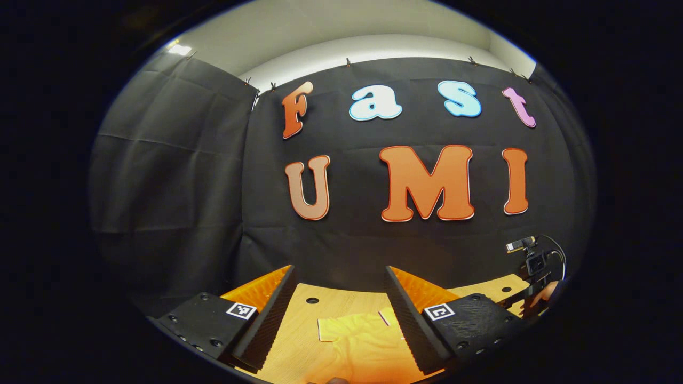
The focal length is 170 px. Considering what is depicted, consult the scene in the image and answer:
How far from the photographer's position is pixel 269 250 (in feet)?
2.74

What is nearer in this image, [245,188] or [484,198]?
[484,198]

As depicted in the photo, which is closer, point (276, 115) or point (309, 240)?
point (309, 240)

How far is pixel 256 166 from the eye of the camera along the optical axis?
3.042ft

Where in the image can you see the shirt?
(363,343)

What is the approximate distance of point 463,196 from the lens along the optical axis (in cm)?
52.8

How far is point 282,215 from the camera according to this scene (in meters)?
0.87

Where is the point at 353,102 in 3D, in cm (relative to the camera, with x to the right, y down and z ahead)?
(7.2, -57.4, 80.0)

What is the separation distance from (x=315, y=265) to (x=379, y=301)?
1.239 feet

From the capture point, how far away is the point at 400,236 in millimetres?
638

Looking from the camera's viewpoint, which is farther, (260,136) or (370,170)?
(260,136)

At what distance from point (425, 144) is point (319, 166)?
1.617 feet

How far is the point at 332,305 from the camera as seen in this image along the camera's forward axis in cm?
54.5

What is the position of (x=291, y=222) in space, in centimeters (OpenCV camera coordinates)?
(-26.0, 15.9, 86.5)

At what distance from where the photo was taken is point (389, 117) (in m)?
0.70

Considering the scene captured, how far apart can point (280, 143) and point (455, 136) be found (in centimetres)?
95.0

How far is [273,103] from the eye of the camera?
1072 millimetres

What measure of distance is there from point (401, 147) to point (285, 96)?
100.7 cm
